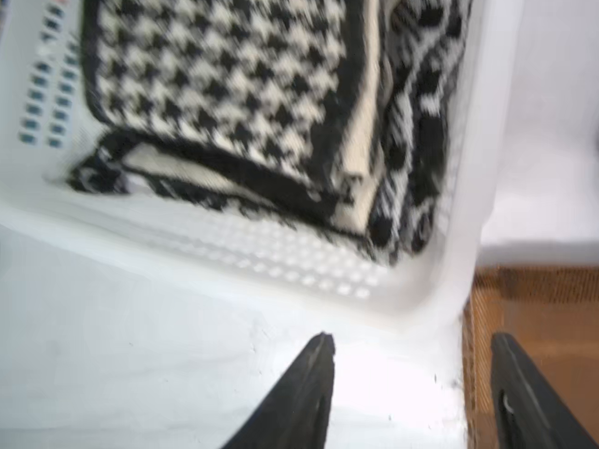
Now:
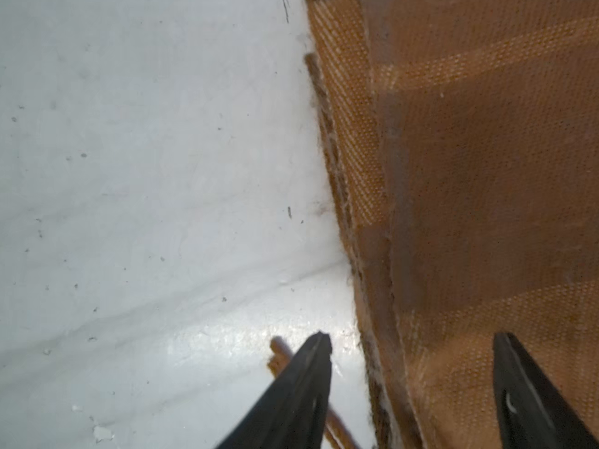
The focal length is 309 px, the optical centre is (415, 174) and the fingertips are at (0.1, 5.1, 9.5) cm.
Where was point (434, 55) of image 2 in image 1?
[539, 341]
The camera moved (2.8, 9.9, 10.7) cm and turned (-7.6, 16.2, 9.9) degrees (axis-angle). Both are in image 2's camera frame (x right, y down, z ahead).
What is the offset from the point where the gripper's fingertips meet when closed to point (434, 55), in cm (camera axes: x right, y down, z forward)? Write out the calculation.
Match in image 1: (539, 341)
Lens distortion: small, but non-square pixels can throw off triangulation
Depth ≈ 12.8 cm
Right of the camera ≈ 0.8 cm
Down from the camera ≈ -4.6 cm
Offset = (right, down, depth) - fingertips = (0.8, -4.6, 12.8) - (0.1, 5.1, 9.5) = (0.7, -9.7, 3.3) cm
Between the fingers? no
